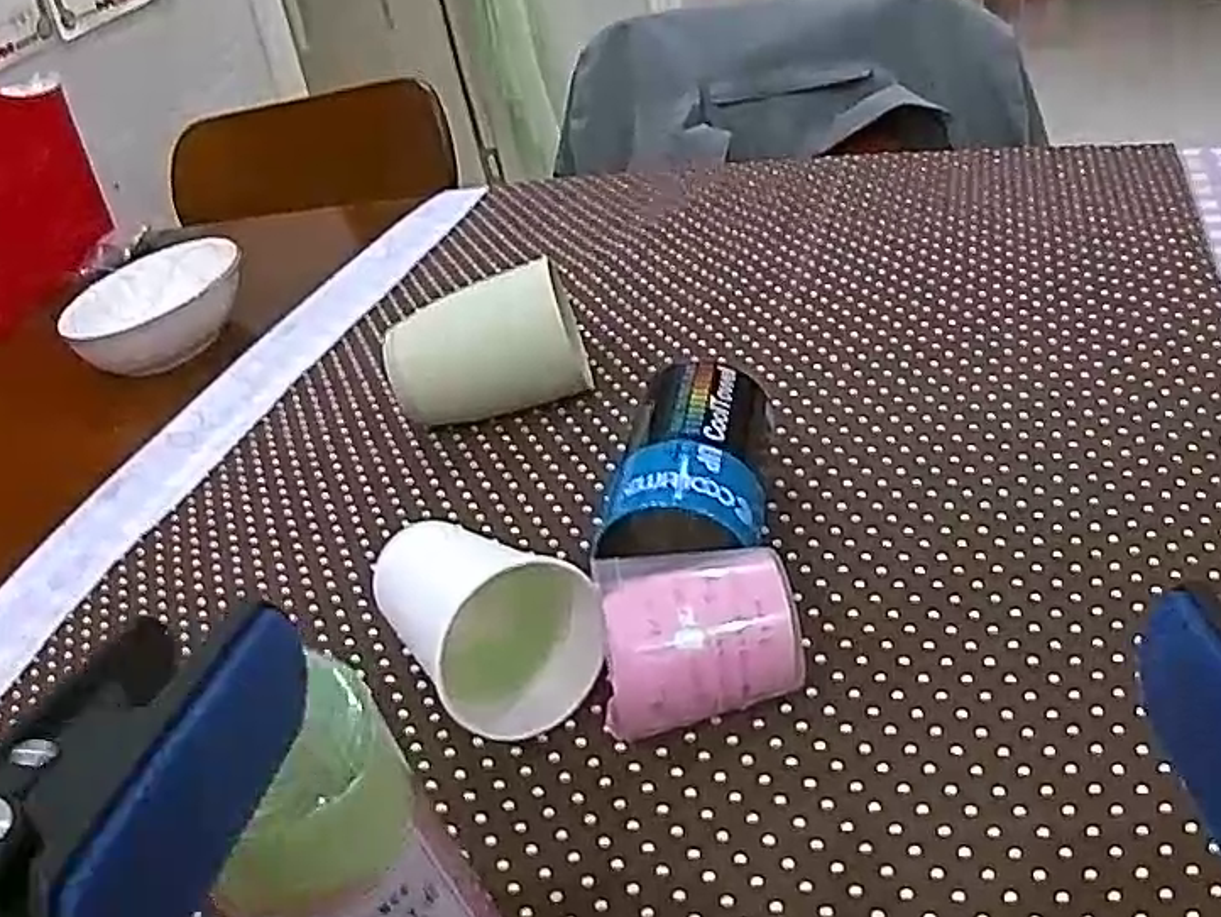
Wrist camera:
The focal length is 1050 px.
Q1. Estimate depth: the pink cup located at (704, 642). Give it in inches.
A1. The z-distance from the camera to the pink cup located at (704, 642) is 13.4 inches.

Q2. is the pale green cup located at (489, 337) thinner than 1.4 inches across
A2. No.

Q3. What distance is the white paper cup located at (498, 625) from the camera at (inches)?
A3. The distance between the lens and the white paper cup located at (498, 625) is 15.0 inches.

